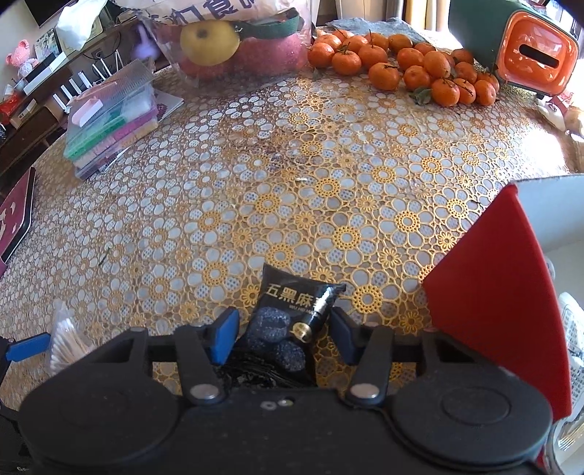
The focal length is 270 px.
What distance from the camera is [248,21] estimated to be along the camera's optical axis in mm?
205

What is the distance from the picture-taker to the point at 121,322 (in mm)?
189

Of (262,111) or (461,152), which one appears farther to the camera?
(262,111)

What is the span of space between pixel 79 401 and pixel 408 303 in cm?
17.9

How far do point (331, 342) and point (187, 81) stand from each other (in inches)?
14.37

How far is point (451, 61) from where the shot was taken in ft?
0.780

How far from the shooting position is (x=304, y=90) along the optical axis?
10.62 inches

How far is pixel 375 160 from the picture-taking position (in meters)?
0.216

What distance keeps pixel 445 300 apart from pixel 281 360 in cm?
9.8

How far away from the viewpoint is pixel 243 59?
10.01 inches

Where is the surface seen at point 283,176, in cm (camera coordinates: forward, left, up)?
(22.1, 0.2, 6.1)

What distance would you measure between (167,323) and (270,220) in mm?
111

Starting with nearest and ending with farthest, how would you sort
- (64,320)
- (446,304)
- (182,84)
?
1. (446,304)
2. (64,320)
3. (182,84)

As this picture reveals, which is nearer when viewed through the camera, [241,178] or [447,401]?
[447,401]

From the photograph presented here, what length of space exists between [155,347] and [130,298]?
14.5 cm

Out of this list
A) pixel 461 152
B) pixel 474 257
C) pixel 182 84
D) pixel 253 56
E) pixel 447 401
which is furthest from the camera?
pixel 182 84

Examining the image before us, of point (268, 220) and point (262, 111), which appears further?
point (262, 111)

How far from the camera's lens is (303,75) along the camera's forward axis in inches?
11.18

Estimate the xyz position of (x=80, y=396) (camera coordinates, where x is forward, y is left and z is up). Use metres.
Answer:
(0.042, 0.047, -0.034)

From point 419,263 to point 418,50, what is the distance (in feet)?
0.907

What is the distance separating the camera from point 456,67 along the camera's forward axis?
0.779 ft

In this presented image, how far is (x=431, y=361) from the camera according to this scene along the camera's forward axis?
0.213ft

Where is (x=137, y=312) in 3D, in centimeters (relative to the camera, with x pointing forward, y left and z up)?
(19.1, 11.9, -5.0)
